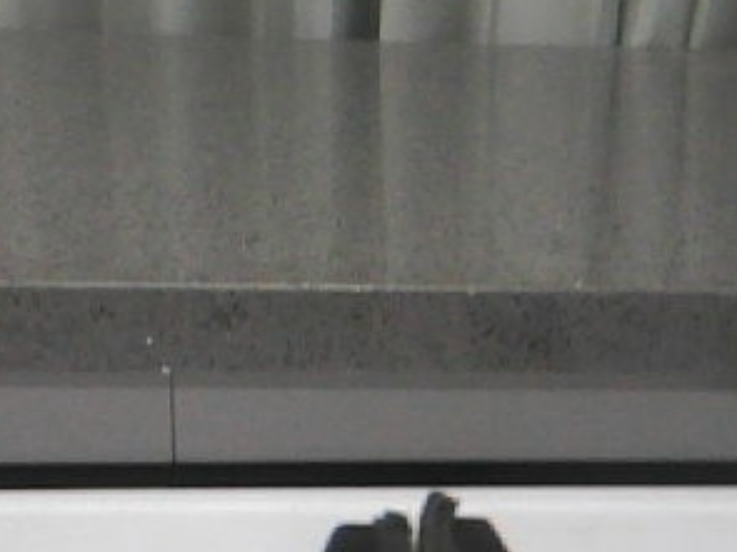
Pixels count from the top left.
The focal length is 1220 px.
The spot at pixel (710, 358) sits 52.7cm from the camera.
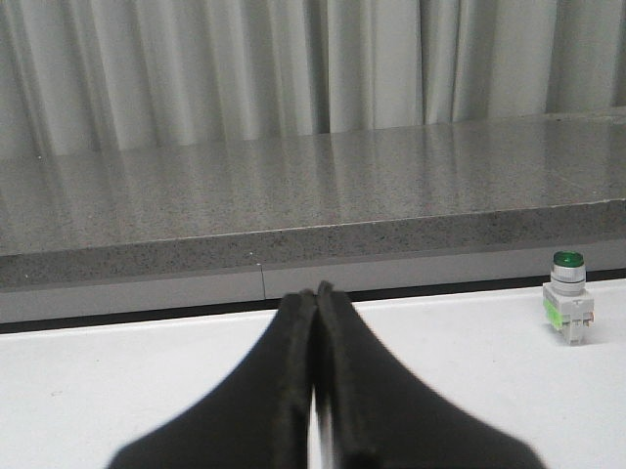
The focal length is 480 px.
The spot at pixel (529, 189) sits 57.6cm from the camera.
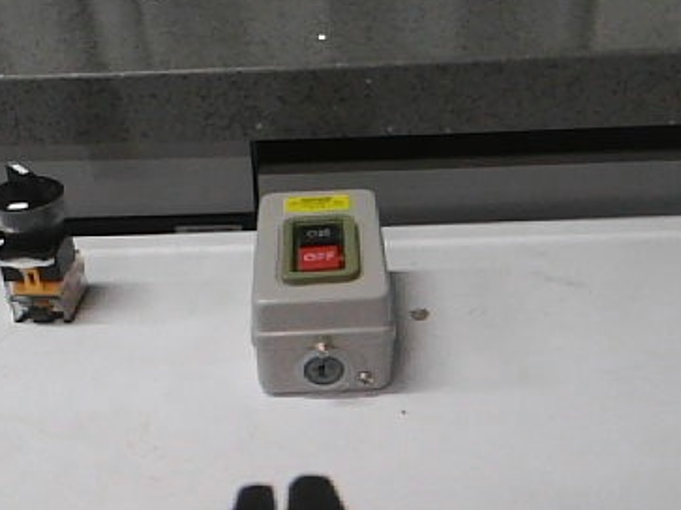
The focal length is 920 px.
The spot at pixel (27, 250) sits 42.2cm from the camera.
